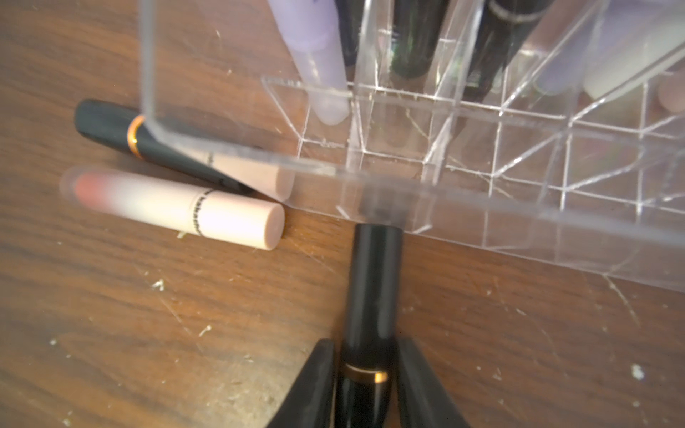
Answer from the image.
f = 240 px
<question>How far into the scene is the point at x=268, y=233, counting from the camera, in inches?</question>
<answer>3.9 inches.</answer>
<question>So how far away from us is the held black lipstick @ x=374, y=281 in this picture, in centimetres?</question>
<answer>8.6 centimetres.</answer>
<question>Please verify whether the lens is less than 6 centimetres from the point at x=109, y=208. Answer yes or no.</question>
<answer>No.</answer>
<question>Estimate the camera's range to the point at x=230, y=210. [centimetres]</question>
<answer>9.6 centimetres.</answer>
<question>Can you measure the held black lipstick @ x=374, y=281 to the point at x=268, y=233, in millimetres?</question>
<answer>47 millimetres.</answer>
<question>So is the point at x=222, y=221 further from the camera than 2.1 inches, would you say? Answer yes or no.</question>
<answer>Yes.</answer>
